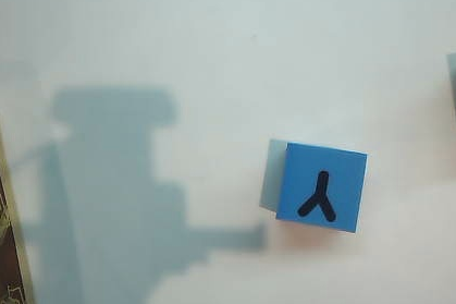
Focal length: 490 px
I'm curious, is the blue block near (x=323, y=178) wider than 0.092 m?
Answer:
no
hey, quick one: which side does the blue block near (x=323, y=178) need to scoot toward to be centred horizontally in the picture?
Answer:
left
